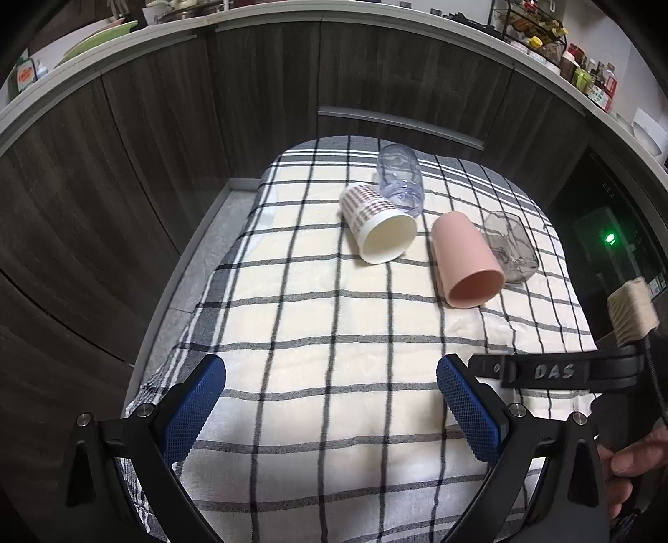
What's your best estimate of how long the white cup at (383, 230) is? 10.4 centimetres.
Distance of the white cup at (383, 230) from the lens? 27.5 centimetres.
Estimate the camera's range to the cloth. 20.3 centimetres.
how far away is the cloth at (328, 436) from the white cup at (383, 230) 21.8 centimetres.
